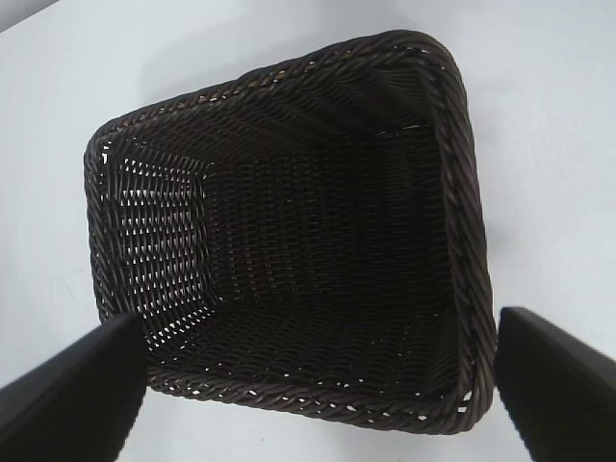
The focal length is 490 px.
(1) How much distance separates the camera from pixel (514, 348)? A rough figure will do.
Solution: It's about 0.11 m away.
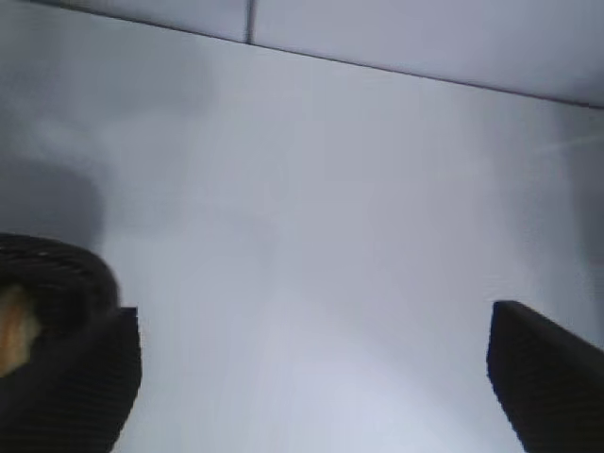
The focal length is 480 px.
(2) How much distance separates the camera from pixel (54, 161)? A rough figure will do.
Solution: It's about 0.38 m away.
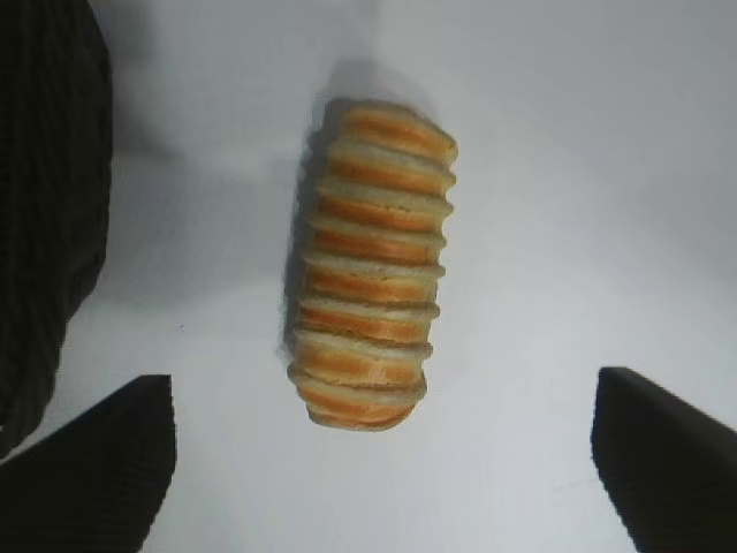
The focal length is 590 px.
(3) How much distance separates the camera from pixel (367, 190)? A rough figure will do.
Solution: It's about 0.21 m away.
